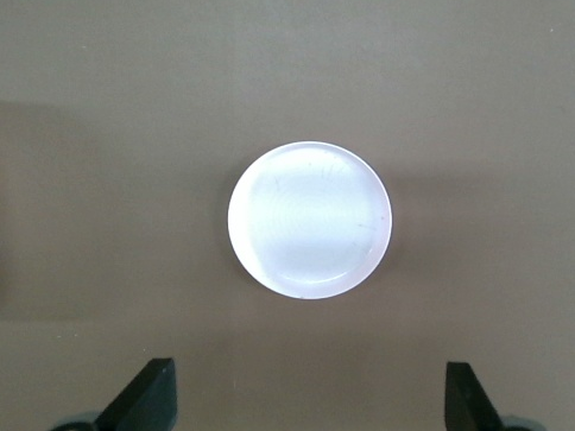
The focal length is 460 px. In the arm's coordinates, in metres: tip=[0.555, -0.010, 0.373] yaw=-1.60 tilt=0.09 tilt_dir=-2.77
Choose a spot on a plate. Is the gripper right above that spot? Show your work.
Plate: pixel (309, 208)
Spot straight below the gripper: (321, 194)
Error right in the picture ≈ -0.014 m
Error up in the picture ≈ -0.016 m
Picture right, in the arm's axes = (cos(yaw), sin(yaw)) = (cos(-1.60), sin(-1.60)) = (-0.029, -1.000)
Picture up, in the arm's axes = (-sin(yaw), cos(yaw)) = (1.000, -0.029)
Move = error right × picture right + error up × picture up = -0.014 × (-0.029, -1.000) + (-0.016) × (1.000, -0.029) = (-0.016, 0.014) m
New position = tip + move = (0.555, -0.010) + (-0.016, 0.014) = (0.539, 0.004) m
Length of the move = √((-0.016)² + 0.014²) = 0.021 m
Lined up (within 0.02 m)? 0.021 ≥ 0.02, so no
